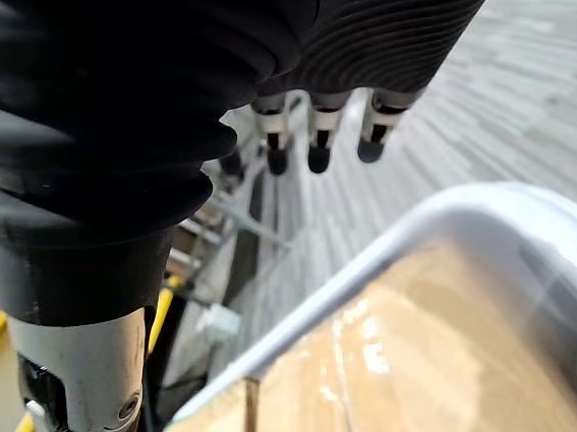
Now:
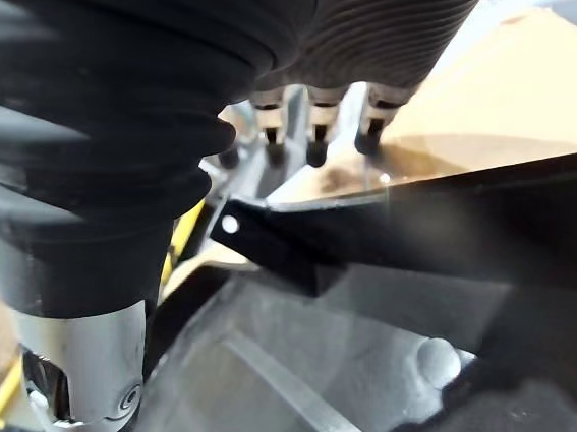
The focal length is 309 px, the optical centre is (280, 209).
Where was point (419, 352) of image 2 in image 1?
out of view
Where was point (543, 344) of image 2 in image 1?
out of view
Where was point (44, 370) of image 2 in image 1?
on the gripper
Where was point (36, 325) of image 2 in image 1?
on the gripper
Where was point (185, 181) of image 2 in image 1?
on the gripper
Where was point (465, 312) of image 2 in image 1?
out of view
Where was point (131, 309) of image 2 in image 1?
on the gripper
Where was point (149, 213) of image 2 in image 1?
on the gripper
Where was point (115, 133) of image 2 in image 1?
on the gripper
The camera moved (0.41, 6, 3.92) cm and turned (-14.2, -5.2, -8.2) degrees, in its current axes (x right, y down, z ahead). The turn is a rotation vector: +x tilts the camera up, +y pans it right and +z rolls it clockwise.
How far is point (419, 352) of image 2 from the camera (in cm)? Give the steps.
Same point in image 1: out of view, so can't triangulate
Depth ≈ 11.4 cm
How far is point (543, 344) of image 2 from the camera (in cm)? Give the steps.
Same point in image 1: out of view, so can't triangulate
Depth ≈ 8.6 cm
